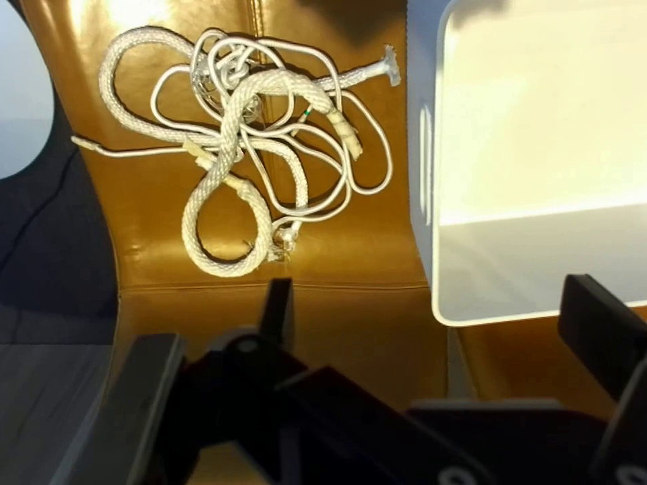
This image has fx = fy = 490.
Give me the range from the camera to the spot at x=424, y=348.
560mm.
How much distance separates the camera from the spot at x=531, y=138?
527mm.
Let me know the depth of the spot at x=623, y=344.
122mm.
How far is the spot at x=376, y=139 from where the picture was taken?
535mm.
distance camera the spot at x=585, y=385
555mm.
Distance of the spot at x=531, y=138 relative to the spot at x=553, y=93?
50mm.
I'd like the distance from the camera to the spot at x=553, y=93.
502mm.
